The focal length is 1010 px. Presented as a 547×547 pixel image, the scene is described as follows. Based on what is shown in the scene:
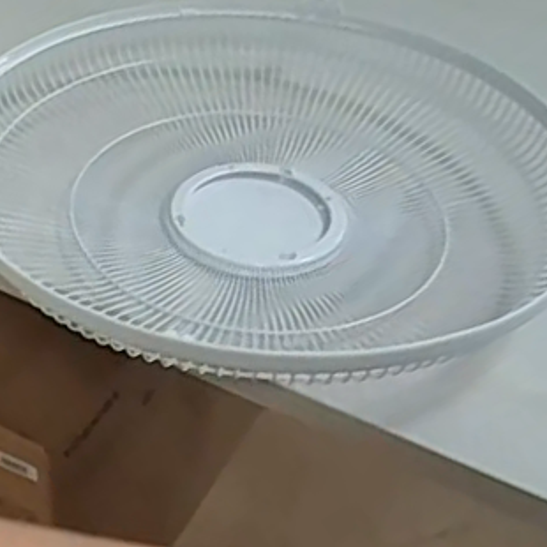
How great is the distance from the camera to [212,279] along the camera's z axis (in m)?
0.684

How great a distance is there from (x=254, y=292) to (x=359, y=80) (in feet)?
0.908

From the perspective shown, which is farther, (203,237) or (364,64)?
(364,64)

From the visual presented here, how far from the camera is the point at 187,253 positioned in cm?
70.6

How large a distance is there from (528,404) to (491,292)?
0.272 ft

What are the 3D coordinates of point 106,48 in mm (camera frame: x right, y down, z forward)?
(-138, -187, 826)

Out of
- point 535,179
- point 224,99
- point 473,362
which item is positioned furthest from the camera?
point 224,99

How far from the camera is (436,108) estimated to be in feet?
2.784

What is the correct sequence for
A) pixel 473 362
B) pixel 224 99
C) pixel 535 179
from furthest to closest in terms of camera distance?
pixel 224 99 → pixel 535 179 → pixel 473 362

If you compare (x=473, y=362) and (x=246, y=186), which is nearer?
(x=473, y=362)

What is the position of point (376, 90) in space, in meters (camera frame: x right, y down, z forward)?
(0.087, -0.157, 0.877)

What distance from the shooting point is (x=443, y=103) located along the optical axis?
2.769 ft

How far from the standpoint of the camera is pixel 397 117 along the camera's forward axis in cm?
87.3

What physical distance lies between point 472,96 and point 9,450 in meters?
0.512

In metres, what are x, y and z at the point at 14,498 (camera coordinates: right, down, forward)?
(-0.251, 0.219, 0.960)

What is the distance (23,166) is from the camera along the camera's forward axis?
72.4cm

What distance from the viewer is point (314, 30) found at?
88.7 centimetres

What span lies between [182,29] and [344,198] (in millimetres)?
215

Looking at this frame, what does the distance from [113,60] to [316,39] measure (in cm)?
18.2

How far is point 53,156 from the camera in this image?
0.743m

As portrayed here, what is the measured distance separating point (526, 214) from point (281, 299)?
19.5 centimetres

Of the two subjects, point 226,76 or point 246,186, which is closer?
point 246,186

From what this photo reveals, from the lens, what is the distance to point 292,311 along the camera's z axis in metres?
0.687
